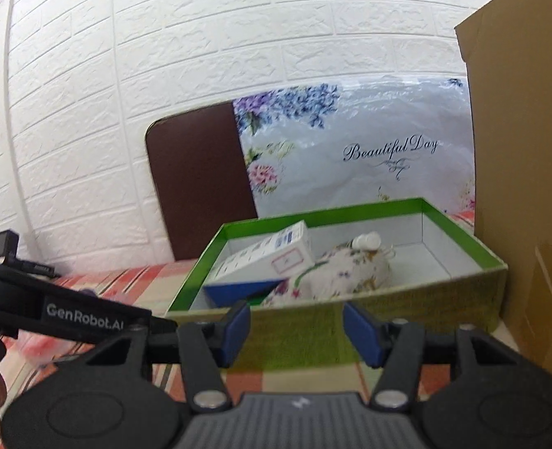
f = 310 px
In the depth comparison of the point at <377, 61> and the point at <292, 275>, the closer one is the point at <292, 275>.
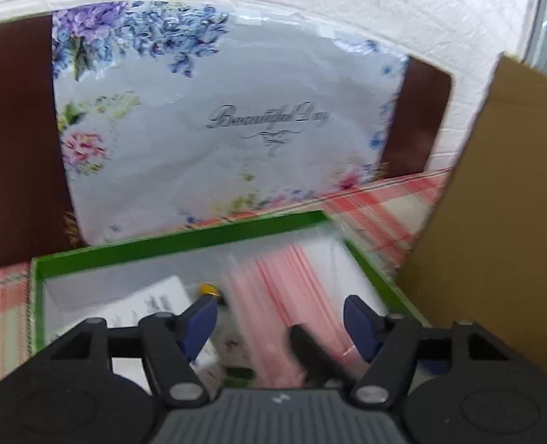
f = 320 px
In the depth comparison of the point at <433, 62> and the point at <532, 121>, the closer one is the point at <532, 121>.
